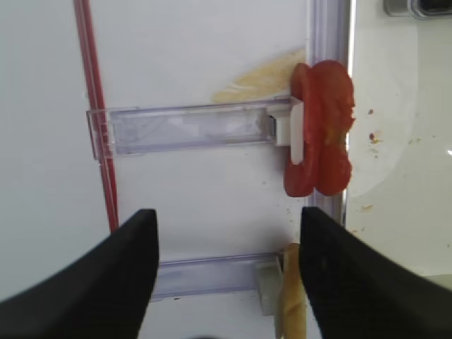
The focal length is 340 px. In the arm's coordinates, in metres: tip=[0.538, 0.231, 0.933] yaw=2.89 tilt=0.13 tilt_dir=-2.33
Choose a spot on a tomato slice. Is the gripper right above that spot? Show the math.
Tomato slice: at (300, 176)
Where the gripper would land: (213, 136)
Offset right in the picture ≈ 0.058 m
Offset up in the picture ≈ -0.019 m
Picture right, in the arm's axes = (cos(yaw), sin(yaw)) = (cos(2.89), sin(2.89)) = (-0.969, 0.249)
Picture up, in the arm's axes = (-sin(yaw), cos(yaw)) = (-0.249, -0.969)
Move = offset right · picture right + offset up · picture up = 0.058 · (-0.969, 0.249) + (-0.019) · (-0.249, -0.969) = (-0.051, 0.033) m
Goal = tip + move = (0.538, 0.231) + (-0.051, 0.033) = (0.487, 0.264) m
Length of the move = √((-0.051)² + 0.033²) = 0.061 m
Lined up (within 0.02 m)? 0.061 ≥ 0.02, so no
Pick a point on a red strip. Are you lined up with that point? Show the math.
Red strip: at (83, 19)
Where the gripper would land: (213, 136)
Offset right in the picture ≈ -0.090 m
Offset up in the picture ≈ 0.086 m
Picture right, in the arm's axes = (cos(yaw), sin(yaw)) = (cos(2.89), sin(2.89)) = (-0.969, 0.249)
Picture up, in the arm's axes = (-sin(yaw), cos(yaw)) = (-0.249, -0.969)
Move = offset right · picture right + offset up · picture up = -0.090 · (-0.969, 0.249) + 0.086 · (-0.249, -0.969) = (0.066, -0.106) m
Goal = tip + move = (0.538, 0.231) + (0.066, -0.106) = (0.604, 0.125) m
Length of the move = √(0.066² + (-0.106)²) = 0.125 m
Lined up (within 0.02 m)? 0.125 ≥ 0.02, so no
